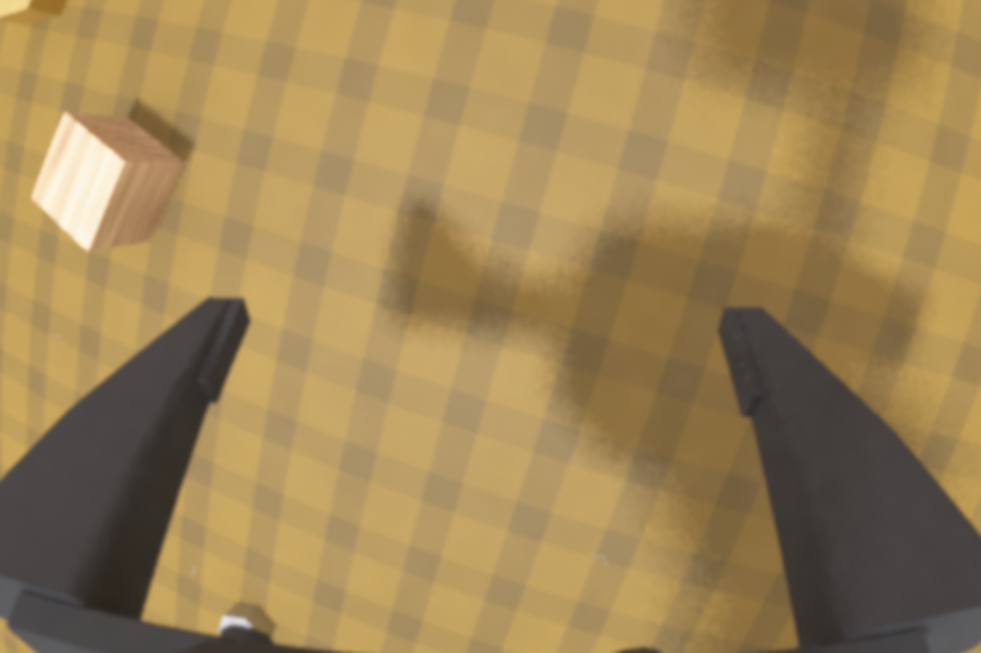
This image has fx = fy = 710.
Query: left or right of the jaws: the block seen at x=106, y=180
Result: left
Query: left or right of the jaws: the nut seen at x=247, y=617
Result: left
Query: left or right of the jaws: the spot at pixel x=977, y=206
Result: right
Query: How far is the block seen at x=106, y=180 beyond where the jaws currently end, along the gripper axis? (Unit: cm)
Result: 5.8 cm
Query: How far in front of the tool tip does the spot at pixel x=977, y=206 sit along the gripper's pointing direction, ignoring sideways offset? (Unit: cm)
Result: 4.9 cm
